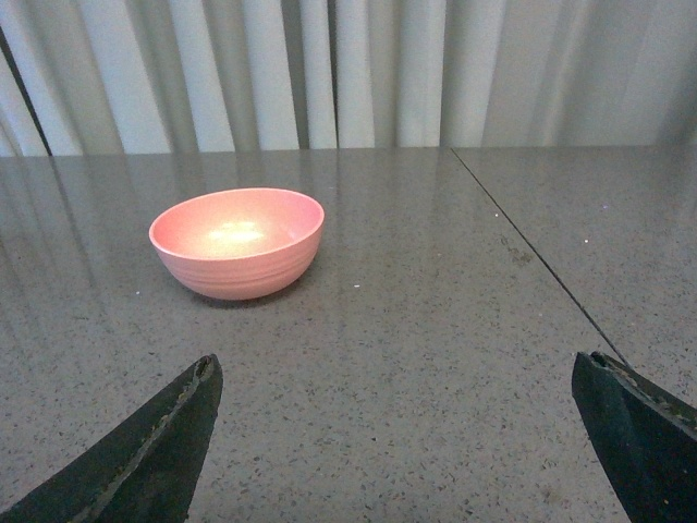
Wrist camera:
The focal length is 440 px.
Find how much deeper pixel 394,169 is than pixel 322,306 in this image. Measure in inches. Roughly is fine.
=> 11 inches.
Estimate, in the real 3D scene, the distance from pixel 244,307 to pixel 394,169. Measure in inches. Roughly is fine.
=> 14 inches.
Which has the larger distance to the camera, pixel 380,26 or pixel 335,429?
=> Pixel 380,26.
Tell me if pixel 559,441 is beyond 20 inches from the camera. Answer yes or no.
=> No.
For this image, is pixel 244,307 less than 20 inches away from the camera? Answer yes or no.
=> Yes.
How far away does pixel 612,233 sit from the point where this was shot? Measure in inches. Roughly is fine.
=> 17 inches.
